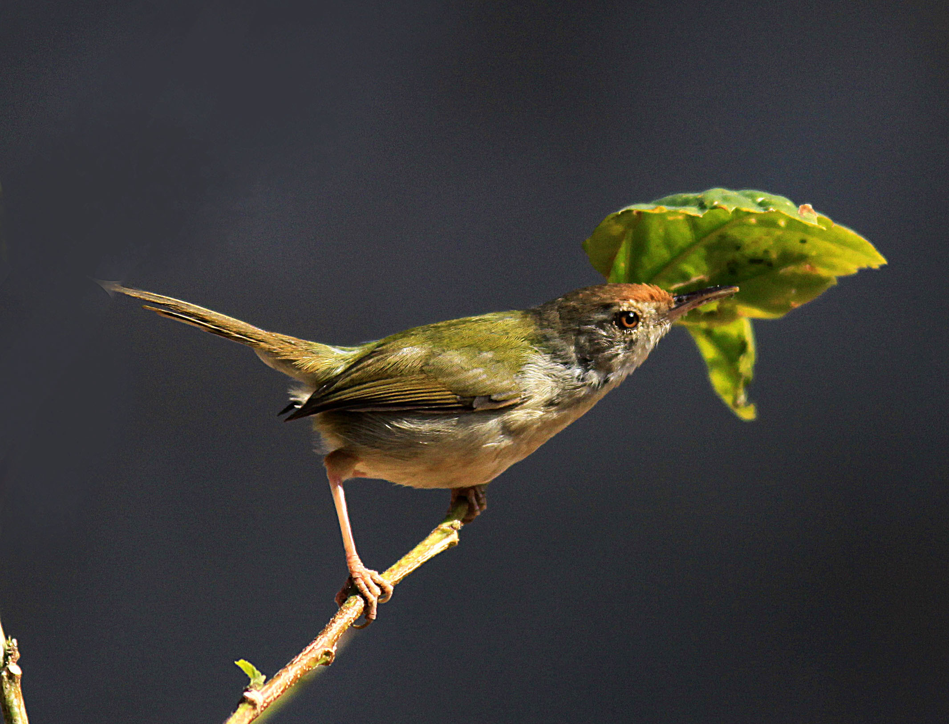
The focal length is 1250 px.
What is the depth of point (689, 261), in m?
0.207
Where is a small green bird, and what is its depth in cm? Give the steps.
Location: (452, 391)
Endpoints: (290, 419), (732, 291)
Apparent span = √((732 - 290)² + (419 - 291)²) = 460 px
True span ≈ 8.1 cm
Distance from the camera = focal length · true span / apparent span = 1250 · 8.1 / 460 = 22.0 cm
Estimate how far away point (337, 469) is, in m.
0.224
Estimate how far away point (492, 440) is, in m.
0.214
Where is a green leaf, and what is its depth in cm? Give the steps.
Location: (729, 254)
Endpoints: (584, 246), (882, 263)
Apparent span = √((882 - 584)² + (263 - 246)²) = 298 px
True span ≈ 4.9 cm
Distance from the camera = focal length · true span / apparent span = 1250 · 4.9 / 298 = 20.6 cm
